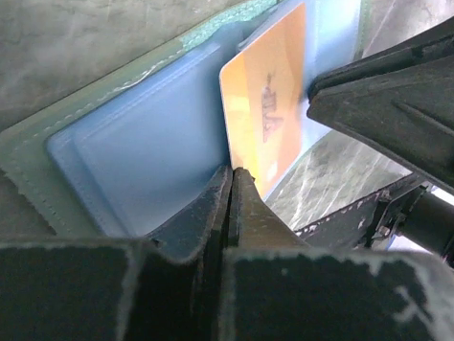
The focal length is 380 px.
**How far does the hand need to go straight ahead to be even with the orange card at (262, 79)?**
Approx. 2.1 centimeters.

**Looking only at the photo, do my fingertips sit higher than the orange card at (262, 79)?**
No.

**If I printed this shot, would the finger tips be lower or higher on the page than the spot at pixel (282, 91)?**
Lower.

